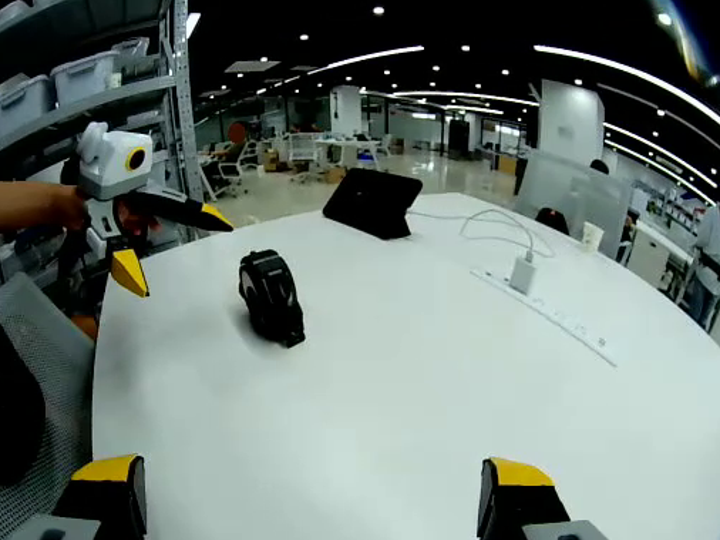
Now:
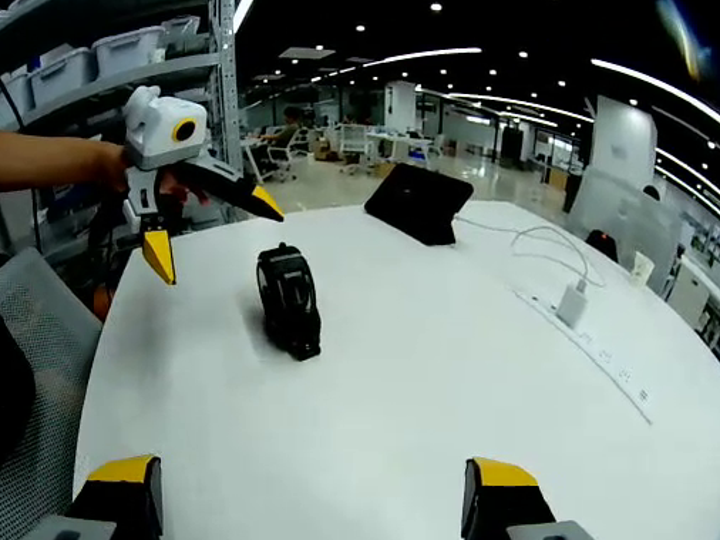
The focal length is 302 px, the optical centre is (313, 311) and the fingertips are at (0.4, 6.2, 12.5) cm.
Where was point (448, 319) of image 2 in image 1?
[413, 300]
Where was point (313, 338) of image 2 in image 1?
[298, 326]
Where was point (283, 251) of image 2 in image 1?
[263, 254]
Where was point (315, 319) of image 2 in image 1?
[297, 311]
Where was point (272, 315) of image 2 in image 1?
[259, 312]
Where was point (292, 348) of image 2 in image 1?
[282, 336]
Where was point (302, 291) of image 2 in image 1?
[285, 286]
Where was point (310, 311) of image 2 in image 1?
[292, 304]
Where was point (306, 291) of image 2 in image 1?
[288, 286]
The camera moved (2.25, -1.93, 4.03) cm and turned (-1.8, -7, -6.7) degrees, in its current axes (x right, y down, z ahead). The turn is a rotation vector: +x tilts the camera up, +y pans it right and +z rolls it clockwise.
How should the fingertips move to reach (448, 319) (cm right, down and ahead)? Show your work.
Match in image 1: (413, 300)
Lens distortion: too large to triangulate
Depth by eye ≈ 33.6 cm
Right of the camera ≈ 16.2 cm
Down from the camera ≈ 0.9 cm
From the fingertips = (right, down, depth) - fingertips = (16.2, 0.9, 33.6) - (0.4, 6.2, 12.5) = (15.8, -5.3, 21.1) cm
Between the fingers? no
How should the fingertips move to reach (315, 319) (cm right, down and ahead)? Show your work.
Match in image 1: (297, 311)
Lens distortion: small
With the camera's turn undone = (297, 311) rotated by (1.8, 7, 6.7) degrees = (335, 302)
Parallax in x = 335 - 315 = 20 px
Pixels from centre = 335 - 313 = 22 px
Depth = (focal length × move right - pixels from centre × move ahead) / parallax = (302 × 2.25 - 22 × 4.03) / 20 = (679.5 - 88.66) / 20 = 590.84 / 20 = 29.5 cm
Right of the camera = (x - centre x) × depth / focal length = (315 - 313) × 29.5 / 302 = 0.2 cm
Down from the camera = (y - centre y) × depth / focal length = (319 - 311) × 29.5 / 302 = 0.8 cm
From the fingertips = (right, down, depth) - fingertips = (0.2, 0.8, 29.5) - (0.4, 6.2, 12.5) = (-0.2, -5.4, 17.0) cm
Between the fingers? no
